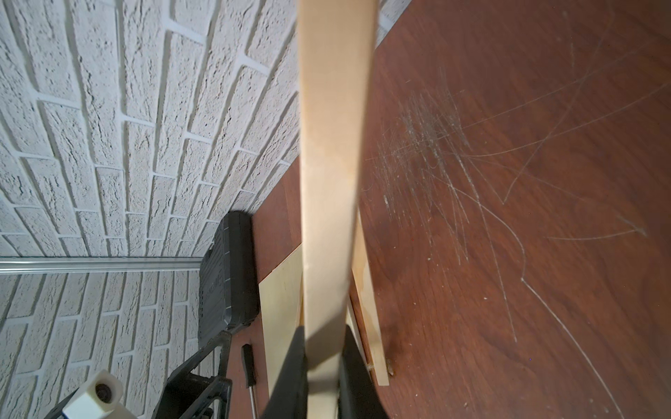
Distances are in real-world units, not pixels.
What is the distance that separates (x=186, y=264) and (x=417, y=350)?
876mm

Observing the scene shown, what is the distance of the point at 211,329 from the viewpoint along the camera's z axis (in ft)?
2.013

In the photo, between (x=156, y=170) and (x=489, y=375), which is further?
(x=156, y=170)

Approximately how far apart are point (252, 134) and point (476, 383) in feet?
1.509

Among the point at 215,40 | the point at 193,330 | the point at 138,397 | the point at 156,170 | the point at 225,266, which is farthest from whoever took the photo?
the point at 193,330

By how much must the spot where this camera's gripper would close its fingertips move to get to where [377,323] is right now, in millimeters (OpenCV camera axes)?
(62, 78, 179)

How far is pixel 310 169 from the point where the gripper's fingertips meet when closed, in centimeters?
7.4

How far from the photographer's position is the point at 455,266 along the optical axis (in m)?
0.218

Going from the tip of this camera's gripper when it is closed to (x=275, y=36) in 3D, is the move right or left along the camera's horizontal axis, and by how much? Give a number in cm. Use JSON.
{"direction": "left", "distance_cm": 6.7}

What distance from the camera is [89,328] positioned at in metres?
0.688

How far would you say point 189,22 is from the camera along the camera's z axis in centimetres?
29.6

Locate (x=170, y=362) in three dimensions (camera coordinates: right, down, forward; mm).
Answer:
(-497, 474, 760)

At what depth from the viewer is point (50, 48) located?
0.290m

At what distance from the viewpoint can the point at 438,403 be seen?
0.710 ft

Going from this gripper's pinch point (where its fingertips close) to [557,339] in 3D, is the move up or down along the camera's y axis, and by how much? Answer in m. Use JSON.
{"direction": "down", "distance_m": 0.035}

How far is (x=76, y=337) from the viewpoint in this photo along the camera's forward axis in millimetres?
664

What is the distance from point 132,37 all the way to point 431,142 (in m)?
0.386

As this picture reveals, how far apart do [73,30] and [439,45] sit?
43.0cm

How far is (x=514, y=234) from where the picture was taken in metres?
0.185

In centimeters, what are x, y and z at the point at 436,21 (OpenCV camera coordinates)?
(12.7, -19.4, 26.5)

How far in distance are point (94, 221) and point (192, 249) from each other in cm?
28.0

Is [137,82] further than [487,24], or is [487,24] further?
[137,82]

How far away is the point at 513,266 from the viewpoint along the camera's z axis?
183 mm

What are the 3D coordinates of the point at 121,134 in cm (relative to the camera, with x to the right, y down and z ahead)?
(-35.1, -11.4, 40.6)

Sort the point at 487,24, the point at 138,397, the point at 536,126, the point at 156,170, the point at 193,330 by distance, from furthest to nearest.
the point at 193,330
the point at 138,397
the point at 156,170
the point at 487,24
the point at 536,126

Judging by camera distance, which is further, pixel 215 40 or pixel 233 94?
pixel 233 94

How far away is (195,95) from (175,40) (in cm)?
7.8
